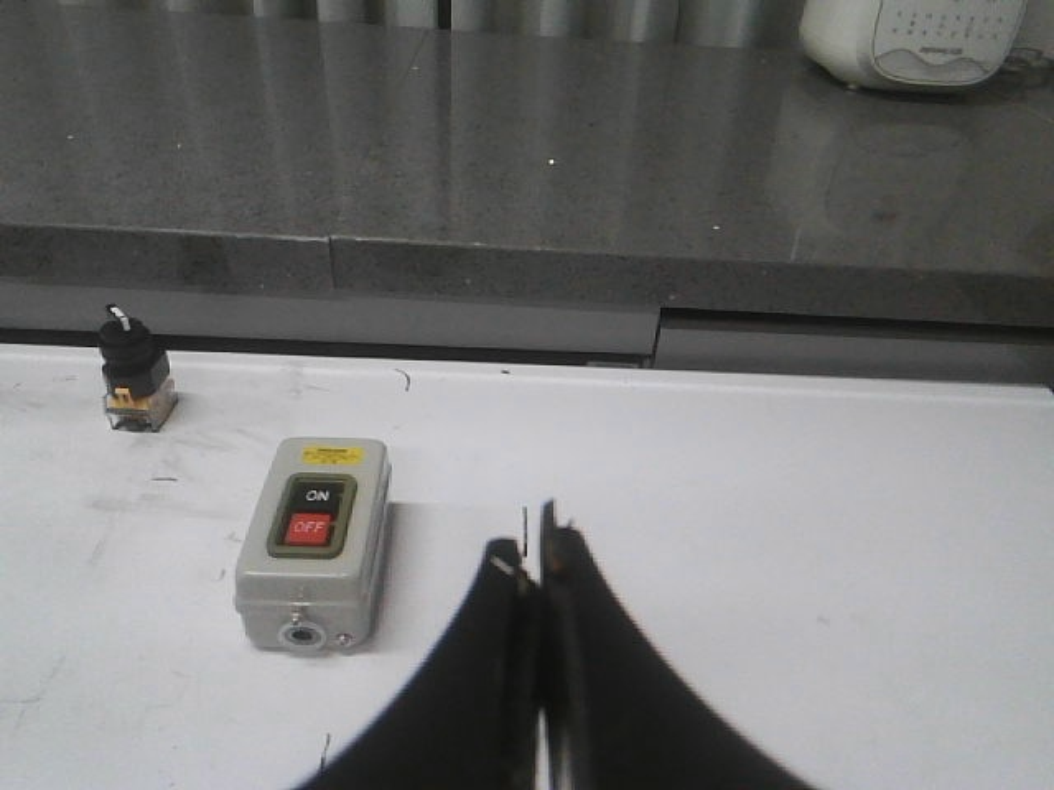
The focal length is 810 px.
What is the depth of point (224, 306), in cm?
56.0
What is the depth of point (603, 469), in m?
0.49
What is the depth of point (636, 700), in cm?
7.3
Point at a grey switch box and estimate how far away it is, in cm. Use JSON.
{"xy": [308, 575], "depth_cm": 34.7}
